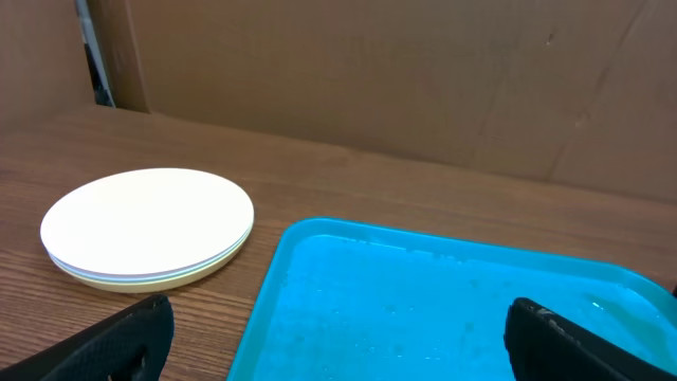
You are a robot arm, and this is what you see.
the tray @ x=423, y=307 camera distance - 31.6 cm
the spot at x=359, y=93 ↔ the spot at x=230, y=307 distance - 40.1 cm
the spot at x=481, y=302 distance from viewpoint - 33.1 cm
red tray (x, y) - not in frame
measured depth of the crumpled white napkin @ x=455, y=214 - no crumpled white napkin visible
